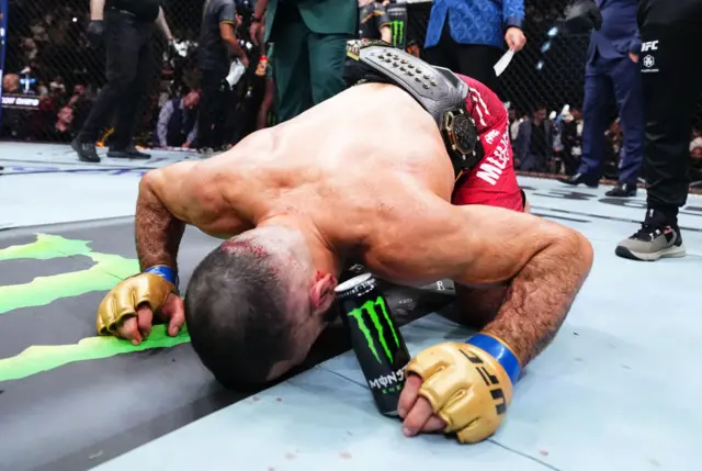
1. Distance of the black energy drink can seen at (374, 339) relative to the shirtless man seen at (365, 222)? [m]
It's about 0.175 m.
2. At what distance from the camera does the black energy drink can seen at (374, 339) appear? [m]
It's roughly 1.056 m from the lens.
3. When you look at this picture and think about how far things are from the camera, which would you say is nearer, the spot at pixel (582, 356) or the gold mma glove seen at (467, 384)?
Pretty sure it's the gold mma glove seen at (467, 384).
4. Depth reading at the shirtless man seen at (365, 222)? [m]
It's about 1.157 m away.
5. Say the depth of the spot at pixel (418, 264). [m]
About 1.139 m from the camera.
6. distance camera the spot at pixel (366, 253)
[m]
Roughly 1.178 m from the viewpoint.
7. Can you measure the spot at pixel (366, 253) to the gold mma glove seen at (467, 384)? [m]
Close to 0.247 m.
